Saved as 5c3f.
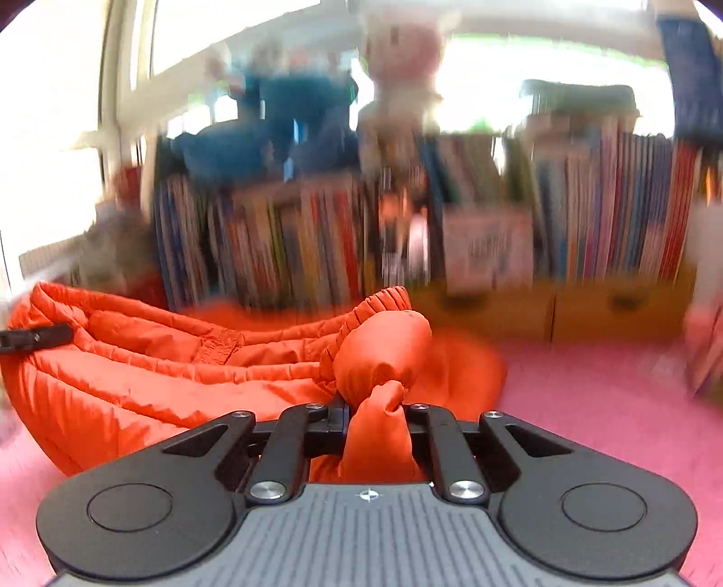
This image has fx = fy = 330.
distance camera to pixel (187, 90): 57.5 centimetres.
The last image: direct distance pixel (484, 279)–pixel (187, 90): 75.3 centimetres.
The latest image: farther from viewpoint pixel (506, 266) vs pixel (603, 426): Pixel (506, 266).
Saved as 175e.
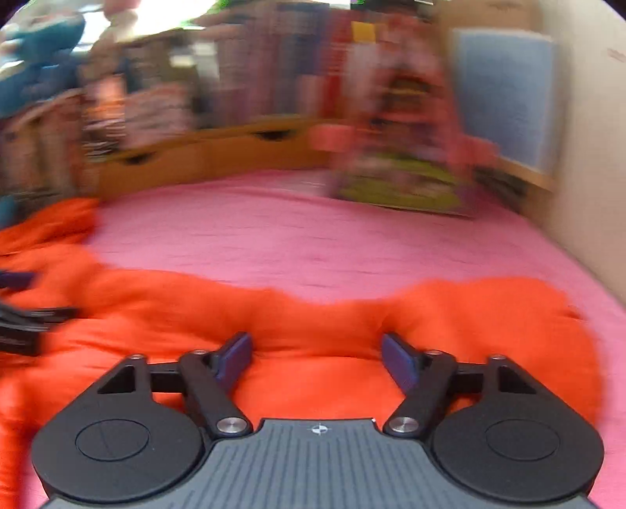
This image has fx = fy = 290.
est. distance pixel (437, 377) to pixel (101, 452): 8.9 centimetres.
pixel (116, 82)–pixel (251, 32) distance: 26.3 centimetres.
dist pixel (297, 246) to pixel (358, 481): 24.4 centimetres.
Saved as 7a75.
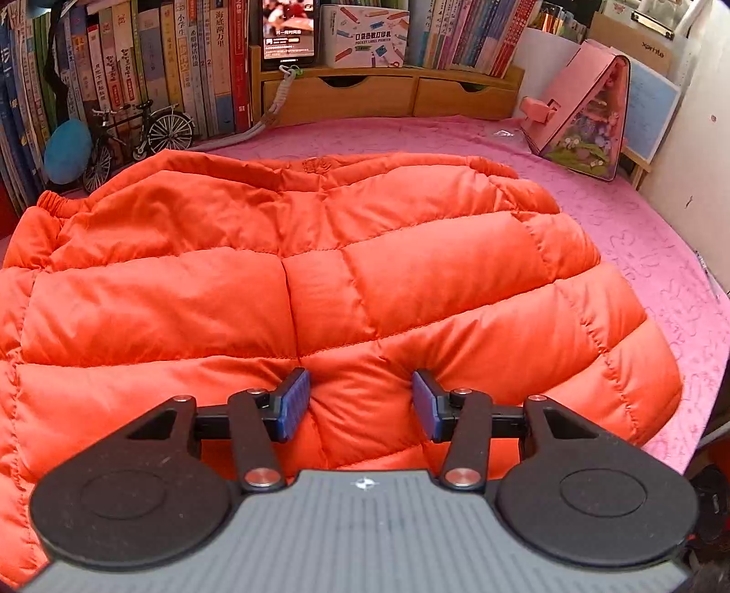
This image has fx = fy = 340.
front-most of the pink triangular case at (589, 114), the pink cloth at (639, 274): The pink cloth.
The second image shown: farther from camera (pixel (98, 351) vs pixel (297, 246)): Pixel (297, 246).
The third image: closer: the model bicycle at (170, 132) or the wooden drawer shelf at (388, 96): The model bicycle.
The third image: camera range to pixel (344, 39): 35.1 centimetres.
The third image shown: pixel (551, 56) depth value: 43.2 centimetres.
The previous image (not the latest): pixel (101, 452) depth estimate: 3.8 centimetres.
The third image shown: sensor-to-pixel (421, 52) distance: 42.9 centimetres.
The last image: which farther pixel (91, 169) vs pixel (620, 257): Pixel (620, 257).
